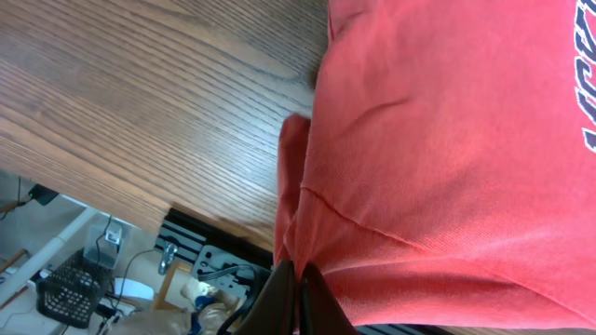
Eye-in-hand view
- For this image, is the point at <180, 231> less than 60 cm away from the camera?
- yes
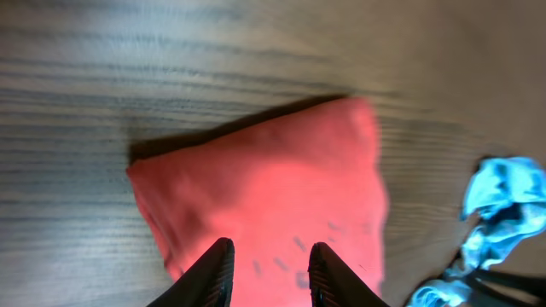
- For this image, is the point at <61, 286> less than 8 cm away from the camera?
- no
